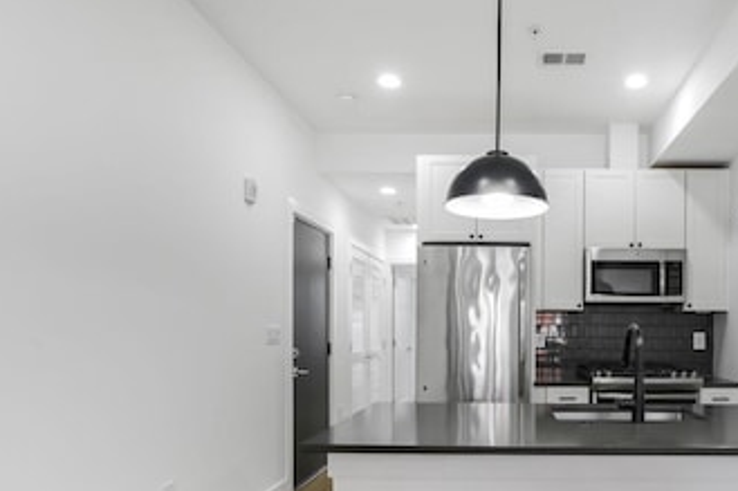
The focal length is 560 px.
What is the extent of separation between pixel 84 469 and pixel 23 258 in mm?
762

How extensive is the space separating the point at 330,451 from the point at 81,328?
1.08m

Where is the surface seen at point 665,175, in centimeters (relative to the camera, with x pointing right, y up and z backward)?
(211, 50, -374)

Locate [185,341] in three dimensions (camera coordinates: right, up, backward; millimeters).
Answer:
(-816, -479, -2875)

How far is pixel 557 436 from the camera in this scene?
5.49 feet

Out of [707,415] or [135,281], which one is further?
[135,281]

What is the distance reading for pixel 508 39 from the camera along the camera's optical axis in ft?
9.76

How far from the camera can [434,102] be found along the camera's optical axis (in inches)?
153

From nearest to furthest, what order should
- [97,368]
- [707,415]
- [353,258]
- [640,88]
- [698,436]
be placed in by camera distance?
[698,436] < [707,415] < [97,368] < [640,88] < [353,258]

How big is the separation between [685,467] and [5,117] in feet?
7.90

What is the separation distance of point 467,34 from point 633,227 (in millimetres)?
1794

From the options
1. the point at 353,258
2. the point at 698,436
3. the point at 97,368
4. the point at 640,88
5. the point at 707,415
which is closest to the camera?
the point at 698,436

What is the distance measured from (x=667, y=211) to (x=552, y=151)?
38.5 inches

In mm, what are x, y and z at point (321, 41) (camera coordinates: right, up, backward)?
(-187, 1044, -3294)

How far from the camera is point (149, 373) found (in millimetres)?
2600

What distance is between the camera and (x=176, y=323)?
2818 mm

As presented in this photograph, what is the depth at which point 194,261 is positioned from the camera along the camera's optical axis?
2.99m

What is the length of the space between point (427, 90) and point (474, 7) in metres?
0.98

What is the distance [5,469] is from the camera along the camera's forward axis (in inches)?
75.0

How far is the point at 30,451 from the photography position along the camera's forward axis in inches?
78.3

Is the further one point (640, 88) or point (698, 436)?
point (640, 88)

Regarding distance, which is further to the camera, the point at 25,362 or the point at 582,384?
the point at 582,384

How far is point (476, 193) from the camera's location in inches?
77.9
